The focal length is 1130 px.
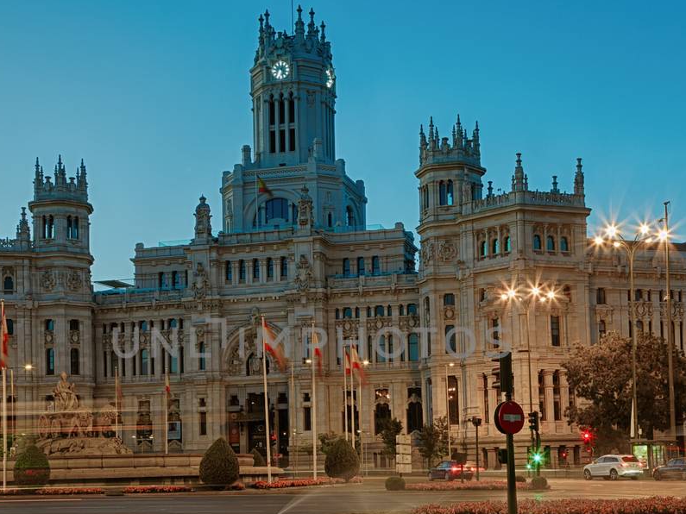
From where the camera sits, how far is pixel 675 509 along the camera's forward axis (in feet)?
85.3

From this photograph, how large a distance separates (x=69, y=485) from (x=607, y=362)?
122 feet

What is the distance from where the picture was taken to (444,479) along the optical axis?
53.1 meters

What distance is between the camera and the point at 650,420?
74.5 m

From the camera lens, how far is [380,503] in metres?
36.9

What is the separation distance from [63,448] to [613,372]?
35.5m

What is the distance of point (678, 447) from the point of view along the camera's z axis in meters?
71.3

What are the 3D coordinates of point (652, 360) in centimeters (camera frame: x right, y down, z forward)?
(2006, 673, 7374)

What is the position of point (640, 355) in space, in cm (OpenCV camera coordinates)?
(1926, 645, 7367)

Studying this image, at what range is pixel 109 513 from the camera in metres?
33.5

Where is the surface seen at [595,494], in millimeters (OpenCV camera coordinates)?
(8602, 8102, 38330)

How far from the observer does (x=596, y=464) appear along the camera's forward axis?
58621mm

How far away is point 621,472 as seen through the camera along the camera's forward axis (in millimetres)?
56171

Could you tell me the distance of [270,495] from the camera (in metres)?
45.5
